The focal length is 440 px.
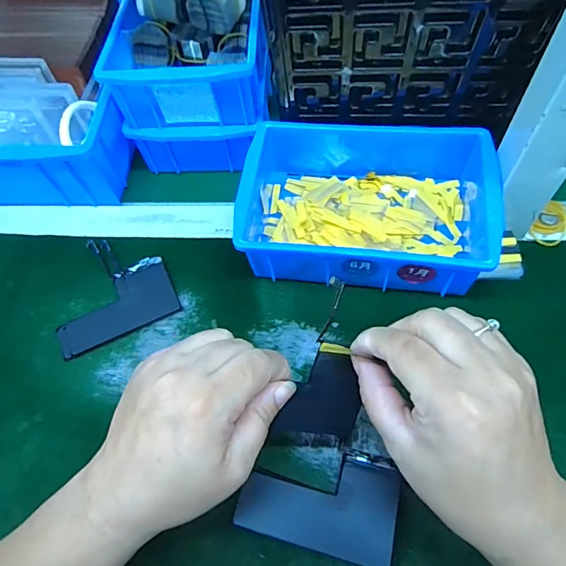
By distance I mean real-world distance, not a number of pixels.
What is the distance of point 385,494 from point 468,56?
0.308 meters

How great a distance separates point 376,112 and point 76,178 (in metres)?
0.282

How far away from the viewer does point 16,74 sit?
0.446 metres

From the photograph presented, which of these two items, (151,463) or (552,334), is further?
(552,334)

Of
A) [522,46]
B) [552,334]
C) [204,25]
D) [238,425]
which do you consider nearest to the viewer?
[238,425]

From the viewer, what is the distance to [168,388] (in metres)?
0.206

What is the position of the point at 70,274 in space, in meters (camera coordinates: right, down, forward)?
(-0.197, -0.008, 0.412)

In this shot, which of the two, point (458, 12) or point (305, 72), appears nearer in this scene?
point (458, 12)

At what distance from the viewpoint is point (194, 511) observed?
0.706 feet

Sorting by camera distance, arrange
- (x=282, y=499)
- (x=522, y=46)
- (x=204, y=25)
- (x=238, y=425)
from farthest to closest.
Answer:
(x=204, y=25) > (x=522, y=46) > (x=282, y=499) > (x=238, y=425)

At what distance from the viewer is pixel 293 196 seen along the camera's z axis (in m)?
0.423

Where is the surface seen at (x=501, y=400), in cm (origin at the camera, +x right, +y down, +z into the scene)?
(9.0, 4.9, 18.4)

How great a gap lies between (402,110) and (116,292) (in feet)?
0.979

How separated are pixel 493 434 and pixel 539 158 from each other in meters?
0.220

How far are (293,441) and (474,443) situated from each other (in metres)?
0.170

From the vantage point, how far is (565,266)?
1.250 feet

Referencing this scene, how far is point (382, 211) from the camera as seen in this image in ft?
1.314

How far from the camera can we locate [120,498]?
207mm

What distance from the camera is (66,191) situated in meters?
0.439

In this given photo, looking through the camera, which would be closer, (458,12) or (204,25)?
(458,12)

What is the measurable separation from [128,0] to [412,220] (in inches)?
13.09

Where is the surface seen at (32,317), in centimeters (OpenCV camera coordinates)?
(-22.1, 3.1, 39.2)

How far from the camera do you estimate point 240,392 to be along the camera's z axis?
8.33 inches
